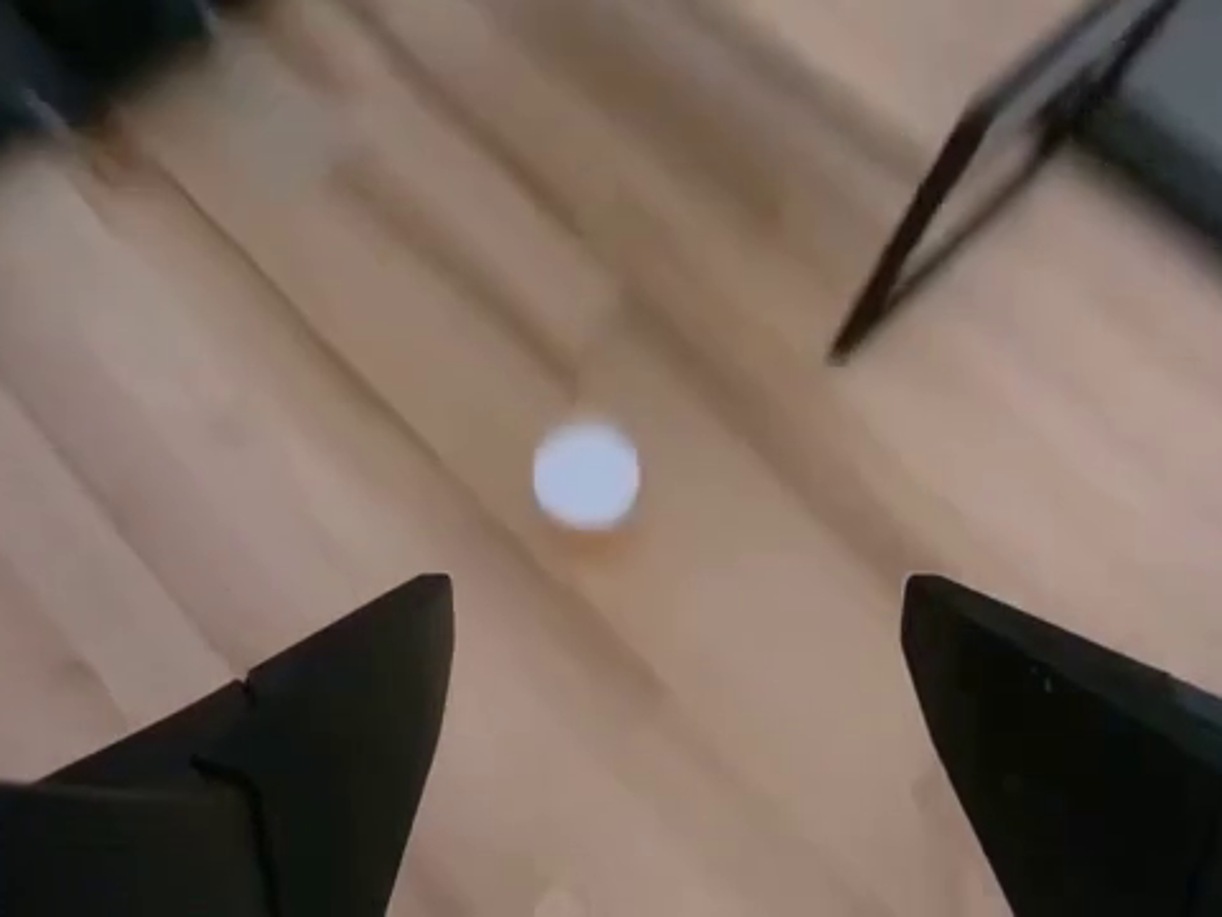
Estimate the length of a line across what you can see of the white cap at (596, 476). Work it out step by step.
Real size ≈ 4.3 cm
Endpoints: (535, 476), (640, 476)
Size in the image = 640 - 535 = 105 px
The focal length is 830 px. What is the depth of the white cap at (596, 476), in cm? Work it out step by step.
Distance = focal length · real size / size in the image = 830 · 4.3 / 105 = 34.0 cm
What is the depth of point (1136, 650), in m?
0.394
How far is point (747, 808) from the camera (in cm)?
36.9
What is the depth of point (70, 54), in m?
0.463
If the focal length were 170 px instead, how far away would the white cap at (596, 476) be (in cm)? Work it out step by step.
Distance = focal length · real size / size in the image = 170 · 4.3 / 105 = 7.0 cm
